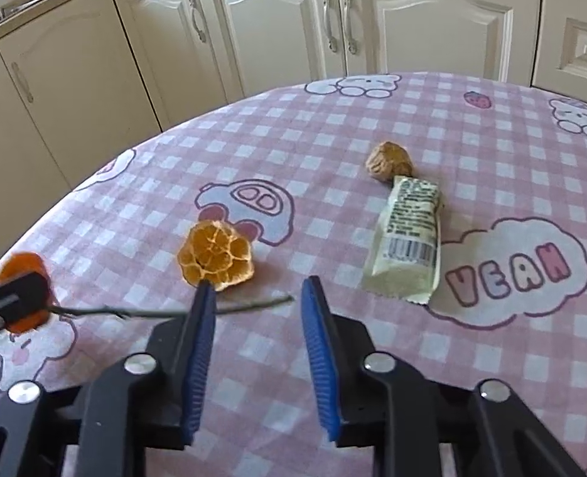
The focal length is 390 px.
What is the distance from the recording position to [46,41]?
2.872 ft

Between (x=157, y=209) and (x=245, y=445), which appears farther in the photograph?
(x=157, y=209)

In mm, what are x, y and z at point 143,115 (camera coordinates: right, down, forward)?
(-559, -456, 1316)

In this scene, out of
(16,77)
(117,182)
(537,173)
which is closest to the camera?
(537,173)

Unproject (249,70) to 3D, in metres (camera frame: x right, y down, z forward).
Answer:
(-0.113, -0.448, 0.962)

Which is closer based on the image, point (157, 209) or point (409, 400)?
point (409, 400)

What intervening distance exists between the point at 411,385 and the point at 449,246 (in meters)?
0.123

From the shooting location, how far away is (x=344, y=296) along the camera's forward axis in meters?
0.177

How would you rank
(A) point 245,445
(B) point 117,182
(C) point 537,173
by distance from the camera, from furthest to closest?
(B) point 117,182 > (C) point 537,173 > (A) point 245,445

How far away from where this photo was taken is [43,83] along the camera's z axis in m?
0.928

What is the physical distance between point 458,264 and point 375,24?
677mm

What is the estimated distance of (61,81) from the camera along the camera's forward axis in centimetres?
97.8

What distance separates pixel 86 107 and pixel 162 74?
28.5 centimetres

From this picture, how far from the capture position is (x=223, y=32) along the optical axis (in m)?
0.903

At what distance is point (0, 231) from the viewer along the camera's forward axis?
980 mm

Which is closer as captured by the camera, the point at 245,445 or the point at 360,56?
the point at 245,445

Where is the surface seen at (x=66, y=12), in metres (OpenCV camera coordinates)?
(-0.690, -0.682, 0.883)

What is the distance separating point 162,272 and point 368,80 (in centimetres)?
22.6

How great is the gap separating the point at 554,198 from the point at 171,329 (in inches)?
8.43

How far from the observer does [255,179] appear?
0.237m

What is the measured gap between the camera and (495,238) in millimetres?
183

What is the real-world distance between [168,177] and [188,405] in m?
0.201

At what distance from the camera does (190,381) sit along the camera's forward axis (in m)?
0.081
